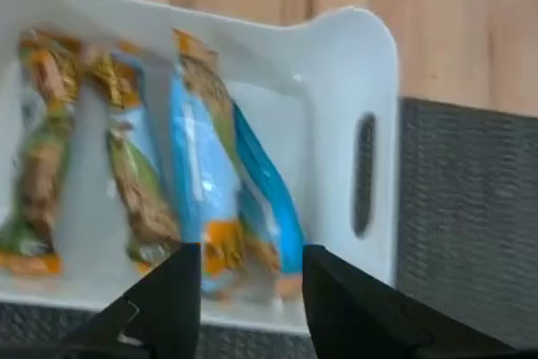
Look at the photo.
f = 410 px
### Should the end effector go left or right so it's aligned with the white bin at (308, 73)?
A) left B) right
B

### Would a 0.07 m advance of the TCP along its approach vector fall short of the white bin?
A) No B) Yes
B

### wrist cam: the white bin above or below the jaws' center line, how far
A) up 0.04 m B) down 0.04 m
A

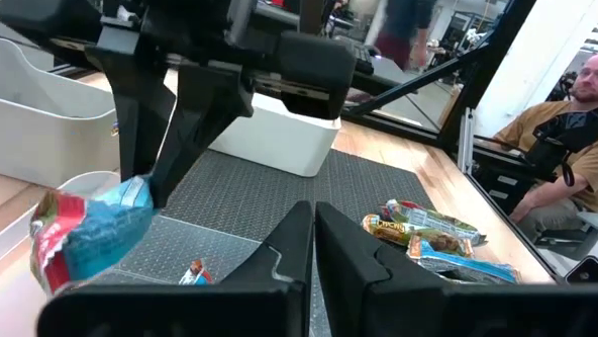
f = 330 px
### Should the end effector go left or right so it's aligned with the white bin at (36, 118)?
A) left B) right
A

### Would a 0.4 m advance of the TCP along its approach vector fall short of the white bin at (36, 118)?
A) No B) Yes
A

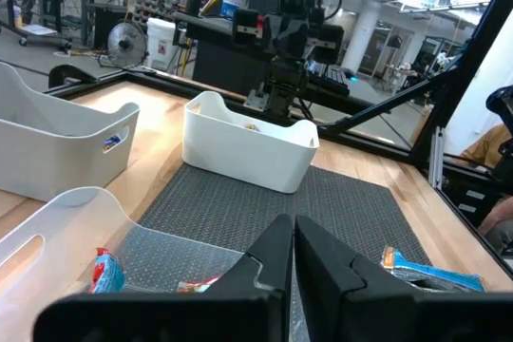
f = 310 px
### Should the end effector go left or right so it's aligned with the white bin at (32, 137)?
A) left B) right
A

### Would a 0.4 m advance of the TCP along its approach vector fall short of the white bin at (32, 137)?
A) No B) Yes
A

